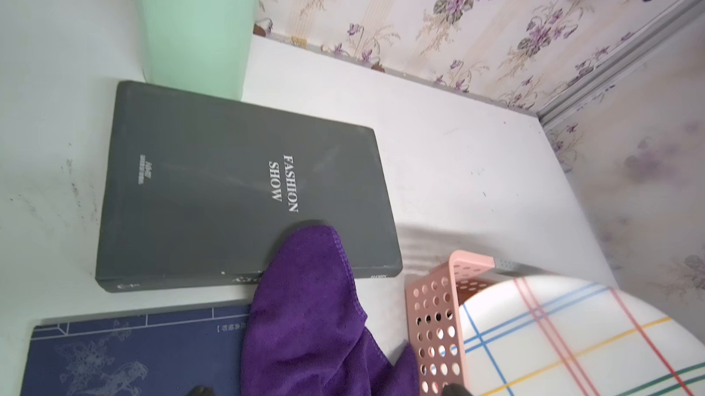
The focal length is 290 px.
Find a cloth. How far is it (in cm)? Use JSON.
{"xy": [311, 337], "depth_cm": 27.4}
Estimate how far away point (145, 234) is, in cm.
22.4
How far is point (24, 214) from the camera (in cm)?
23.0
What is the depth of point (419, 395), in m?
0.284
